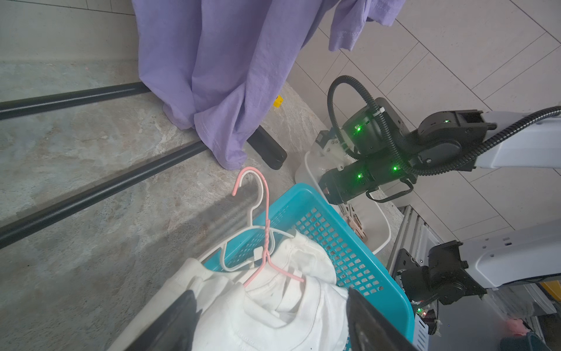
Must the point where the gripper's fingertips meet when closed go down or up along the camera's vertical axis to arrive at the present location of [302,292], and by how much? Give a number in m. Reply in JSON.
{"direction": "down", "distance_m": 0.084}

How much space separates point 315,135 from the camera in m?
0.619

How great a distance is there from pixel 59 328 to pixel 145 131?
0.898ft

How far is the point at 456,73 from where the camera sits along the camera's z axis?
1.658 feet

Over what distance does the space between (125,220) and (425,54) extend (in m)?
0.761

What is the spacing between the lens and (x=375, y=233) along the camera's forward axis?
464 mm

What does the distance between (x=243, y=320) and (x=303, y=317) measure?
0.302ft

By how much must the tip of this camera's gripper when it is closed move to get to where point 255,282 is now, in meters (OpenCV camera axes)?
(-0.019, 0.052, 0.125)

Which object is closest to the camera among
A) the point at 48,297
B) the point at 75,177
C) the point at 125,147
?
the point at 48,297

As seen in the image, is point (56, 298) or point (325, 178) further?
point (325, 178)

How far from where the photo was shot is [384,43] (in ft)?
1.858

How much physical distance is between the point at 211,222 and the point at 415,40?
0.674m

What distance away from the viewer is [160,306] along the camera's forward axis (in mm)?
150

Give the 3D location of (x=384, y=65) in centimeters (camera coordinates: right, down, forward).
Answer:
(33.5, -33.2, 58.5)

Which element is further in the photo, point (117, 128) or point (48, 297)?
point (117, 128)

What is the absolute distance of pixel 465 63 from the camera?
1.607 feet

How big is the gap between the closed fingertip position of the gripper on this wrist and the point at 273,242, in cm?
15.9

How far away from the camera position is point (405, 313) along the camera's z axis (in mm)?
292

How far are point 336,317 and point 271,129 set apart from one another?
1.357 ft

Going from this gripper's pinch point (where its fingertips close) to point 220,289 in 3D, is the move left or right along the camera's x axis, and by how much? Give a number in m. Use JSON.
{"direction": "left", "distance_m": 0.048}

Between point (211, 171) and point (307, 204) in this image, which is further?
point (211, 171)

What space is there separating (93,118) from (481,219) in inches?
38.79

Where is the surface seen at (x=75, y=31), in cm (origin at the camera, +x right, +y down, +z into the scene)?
(-35.5, -25.9, 35.3)

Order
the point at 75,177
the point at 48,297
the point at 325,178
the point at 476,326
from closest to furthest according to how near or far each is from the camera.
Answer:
the point at 48,297, the point at 75,177, the point at 325,178, the point at 476,326

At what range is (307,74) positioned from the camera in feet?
2.383

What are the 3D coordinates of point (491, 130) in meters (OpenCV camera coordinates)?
(0.257, -0.059, 0.230)

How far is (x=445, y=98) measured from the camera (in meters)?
0.534
